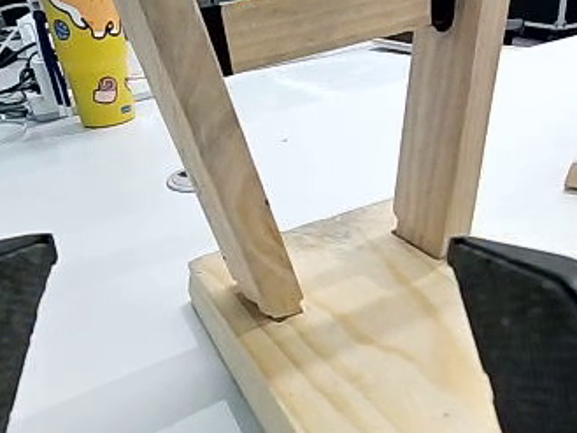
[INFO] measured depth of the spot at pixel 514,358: 7.8 cm
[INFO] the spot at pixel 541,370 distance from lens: 7.2 cm
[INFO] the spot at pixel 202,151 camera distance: 18.1 cm
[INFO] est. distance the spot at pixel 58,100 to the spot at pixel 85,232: 35.3 cm
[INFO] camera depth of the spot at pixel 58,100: 64.5 cm
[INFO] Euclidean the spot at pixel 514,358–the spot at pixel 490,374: 0.9 cm
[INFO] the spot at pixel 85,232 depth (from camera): 36.3 cm
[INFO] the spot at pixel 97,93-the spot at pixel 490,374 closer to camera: the spot at pixel 490,374
